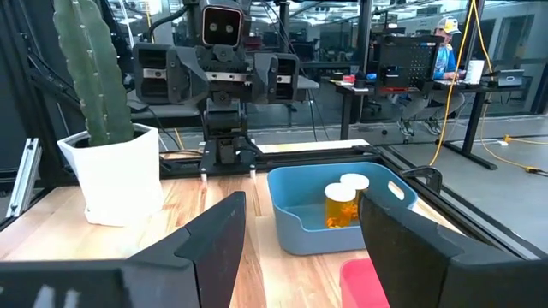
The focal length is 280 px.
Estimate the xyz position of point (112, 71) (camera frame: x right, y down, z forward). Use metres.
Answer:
(-0.264, -0.130, 0.432)

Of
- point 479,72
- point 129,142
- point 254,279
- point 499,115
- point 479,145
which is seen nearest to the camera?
point 254,279

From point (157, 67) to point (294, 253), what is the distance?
294mm

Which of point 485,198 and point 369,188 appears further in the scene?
point 485,198

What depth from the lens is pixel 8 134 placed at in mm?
558

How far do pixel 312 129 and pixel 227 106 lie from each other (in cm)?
318.6

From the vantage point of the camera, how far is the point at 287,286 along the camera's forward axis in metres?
0.343

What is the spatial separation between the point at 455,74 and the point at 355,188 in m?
2.509

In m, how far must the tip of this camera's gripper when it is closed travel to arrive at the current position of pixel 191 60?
0.233

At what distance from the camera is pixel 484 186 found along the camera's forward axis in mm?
2316

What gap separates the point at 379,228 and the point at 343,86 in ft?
8.325

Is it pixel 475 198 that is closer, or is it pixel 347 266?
pixel 347 266

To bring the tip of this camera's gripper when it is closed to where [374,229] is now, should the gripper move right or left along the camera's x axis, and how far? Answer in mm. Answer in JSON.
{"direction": "right", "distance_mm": 20}

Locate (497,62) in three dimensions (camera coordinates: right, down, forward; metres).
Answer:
(3.075, -1.316, 3.906)

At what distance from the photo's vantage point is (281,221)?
1.219 feet

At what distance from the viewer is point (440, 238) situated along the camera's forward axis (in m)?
0.066

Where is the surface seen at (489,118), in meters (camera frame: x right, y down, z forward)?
(3.151, -0.544, 4.151)

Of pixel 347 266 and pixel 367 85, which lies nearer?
pixel 347 266

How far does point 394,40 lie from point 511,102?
3.404 meters

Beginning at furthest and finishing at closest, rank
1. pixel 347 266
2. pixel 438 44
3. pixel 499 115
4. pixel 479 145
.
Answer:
pixel 499 115, pixel 479 145, pixel 438 44, pixel 347 266

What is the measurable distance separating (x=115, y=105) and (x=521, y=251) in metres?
0.639

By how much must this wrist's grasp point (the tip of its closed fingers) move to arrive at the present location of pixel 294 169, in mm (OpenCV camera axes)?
(14, 8, 372)

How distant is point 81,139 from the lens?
456 mm

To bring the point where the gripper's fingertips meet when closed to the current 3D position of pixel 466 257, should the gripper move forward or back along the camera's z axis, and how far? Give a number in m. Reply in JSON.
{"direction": "back", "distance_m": 0.052}

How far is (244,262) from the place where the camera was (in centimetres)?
38.0

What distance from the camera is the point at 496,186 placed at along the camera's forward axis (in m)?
2.334

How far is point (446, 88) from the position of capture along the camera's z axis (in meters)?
2.351
